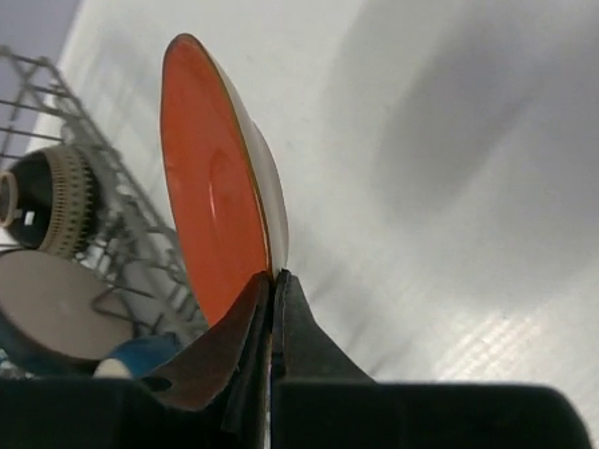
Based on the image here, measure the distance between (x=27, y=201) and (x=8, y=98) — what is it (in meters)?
0.18

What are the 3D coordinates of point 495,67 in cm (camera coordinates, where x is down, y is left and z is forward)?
(-7.7, -9.6, 25.7)

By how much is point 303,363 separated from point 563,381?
19.1cm

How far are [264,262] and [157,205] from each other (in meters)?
0.31

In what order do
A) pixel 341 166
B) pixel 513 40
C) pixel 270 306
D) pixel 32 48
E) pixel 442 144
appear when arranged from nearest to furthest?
pixel 270 306
pixel 513 40
pixel 442 144
pixel 341 166
pixel 32 48

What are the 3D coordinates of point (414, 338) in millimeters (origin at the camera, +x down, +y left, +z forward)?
(60, -61, 279)

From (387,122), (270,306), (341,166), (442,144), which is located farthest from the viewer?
(341,166)

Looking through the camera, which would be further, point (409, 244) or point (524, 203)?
point (409, 244)

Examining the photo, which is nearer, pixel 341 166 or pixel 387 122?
pixel 387 122

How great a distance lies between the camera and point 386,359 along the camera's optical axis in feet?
0.95

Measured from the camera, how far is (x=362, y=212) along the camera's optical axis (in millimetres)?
304

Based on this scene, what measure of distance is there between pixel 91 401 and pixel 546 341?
0.24 m

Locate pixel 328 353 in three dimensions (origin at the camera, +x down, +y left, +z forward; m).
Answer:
(0.022, -0.005, 0.091)

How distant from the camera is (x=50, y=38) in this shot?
1.841 ft

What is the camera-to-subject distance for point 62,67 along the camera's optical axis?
22.77 inches

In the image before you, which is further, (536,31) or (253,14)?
(253,14)

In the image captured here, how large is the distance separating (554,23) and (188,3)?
0.29 metres

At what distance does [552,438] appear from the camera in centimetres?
3.2

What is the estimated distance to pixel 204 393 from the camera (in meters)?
0.07

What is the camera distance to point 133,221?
45.9 centimetres

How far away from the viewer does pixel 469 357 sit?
0.848 feet

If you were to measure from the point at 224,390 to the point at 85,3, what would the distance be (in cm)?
58.6

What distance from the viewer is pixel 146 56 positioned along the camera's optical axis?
1.524ft
